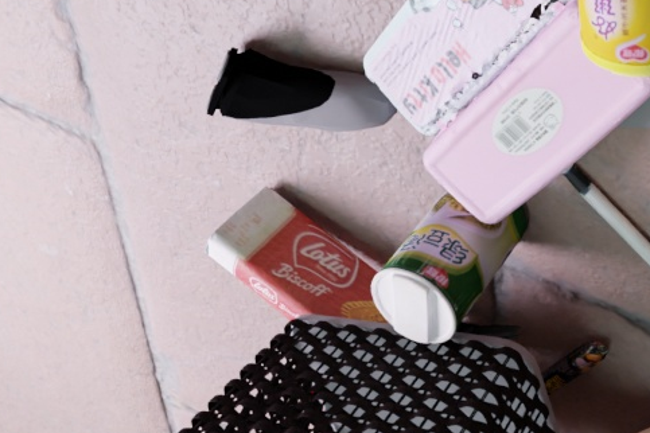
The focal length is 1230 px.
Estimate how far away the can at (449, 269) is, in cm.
88.4
